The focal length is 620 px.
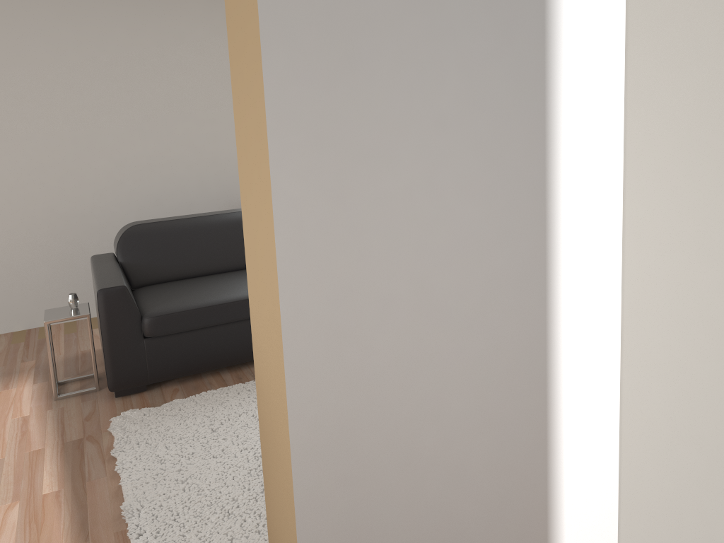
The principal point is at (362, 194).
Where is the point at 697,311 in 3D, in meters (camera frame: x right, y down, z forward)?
(0.28, 0.10, 0.52)

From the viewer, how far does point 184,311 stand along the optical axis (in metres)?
3.54

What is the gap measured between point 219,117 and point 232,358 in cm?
218

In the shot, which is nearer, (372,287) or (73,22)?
(372,287)

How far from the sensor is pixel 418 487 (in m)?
1.46

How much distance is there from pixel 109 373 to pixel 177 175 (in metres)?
1.97

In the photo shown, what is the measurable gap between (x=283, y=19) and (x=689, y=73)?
84 cm

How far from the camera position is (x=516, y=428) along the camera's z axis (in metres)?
1.57

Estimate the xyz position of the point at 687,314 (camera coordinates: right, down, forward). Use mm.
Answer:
(275, 102, 526)

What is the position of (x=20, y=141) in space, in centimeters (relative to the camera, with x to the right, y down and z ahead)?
(-248, -38, 453)

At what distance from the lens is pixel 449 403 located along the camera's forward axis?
147cm

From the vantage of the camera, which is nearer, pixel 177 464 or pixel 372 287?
pixel 372 287

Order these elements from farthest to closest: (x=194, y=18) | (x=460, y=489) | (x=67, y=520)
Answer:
(x=194, y=18), (x=67, y=520), (x=460, y=489)

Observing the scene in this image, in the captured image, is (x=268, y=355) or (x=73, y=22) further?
(x=73, y=22)

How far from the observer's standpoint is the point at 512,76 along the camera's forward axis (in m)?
1.44

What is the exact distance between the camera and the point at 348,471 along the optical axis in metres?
1.37

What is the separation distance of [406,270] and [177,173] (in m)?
4.00

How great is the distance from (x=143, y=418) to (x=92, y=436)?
9.6 inches

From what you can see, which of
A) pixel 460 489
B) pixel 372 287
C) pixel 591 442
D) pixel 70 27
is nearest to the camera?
pixel 372 287

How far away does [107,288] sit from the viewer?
3.38 m

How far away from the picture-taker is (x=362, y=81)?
4.19 feet

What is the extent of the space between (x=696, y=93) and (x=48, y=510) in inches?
115

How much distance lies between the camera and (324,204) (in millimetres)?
1272
